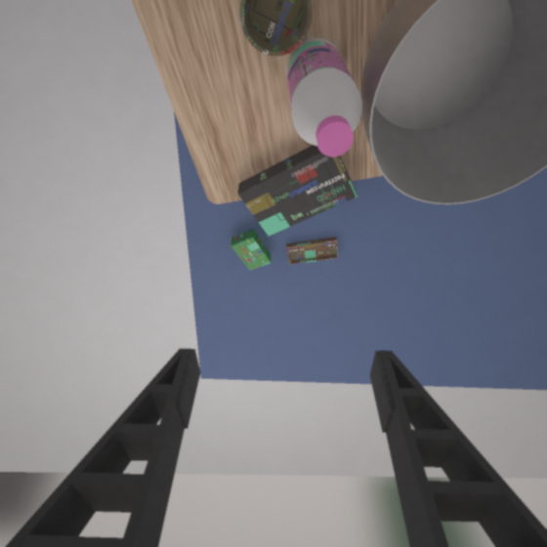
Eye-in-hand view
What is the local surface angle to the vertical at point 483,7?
Approximately 90°.
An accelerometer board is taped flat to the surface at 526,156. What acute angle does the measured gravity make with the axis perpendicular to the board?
Approximately 87°.
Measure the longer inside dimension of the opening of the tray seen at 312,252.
Approximately 8 cm.
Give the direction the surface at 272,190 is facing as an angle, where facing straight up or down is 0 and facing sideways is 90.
Approximately 0°.
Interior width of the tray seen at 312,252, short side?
Approximately 4 cm.
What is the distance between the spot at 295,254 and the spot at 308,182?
Approximately 17 cm.
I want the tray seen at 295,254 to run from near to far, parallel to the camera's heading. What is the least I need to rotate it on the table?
Approximately 81°.
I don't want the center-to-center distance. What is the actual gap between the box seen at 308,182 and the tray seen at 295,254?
Approximately 5 cm.
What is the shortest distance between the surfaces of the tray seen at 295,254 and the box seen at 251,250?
Approximately 3 cm.
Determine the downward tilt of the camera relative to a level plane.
Approximately 44°.
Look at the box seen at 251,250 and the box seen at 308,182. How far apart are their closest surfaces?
Approximately 3 cm.
